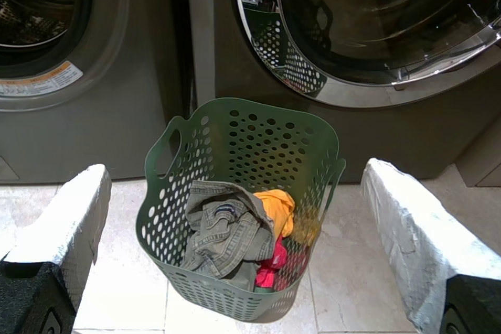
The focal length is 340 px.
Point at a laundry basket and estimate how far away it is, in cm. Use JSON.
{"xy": [257, 146], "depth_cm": 78.4}
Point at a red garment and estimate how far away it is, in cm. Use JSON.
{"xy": [272, 265], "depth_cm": 74.7}
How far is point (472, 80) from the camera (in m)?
0.65
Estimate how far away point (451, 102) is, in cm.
69.9
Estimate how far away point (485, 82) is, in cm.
65.8
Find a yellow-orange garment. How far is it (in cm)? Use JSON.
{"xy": [278, 202], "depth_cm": 80.2}
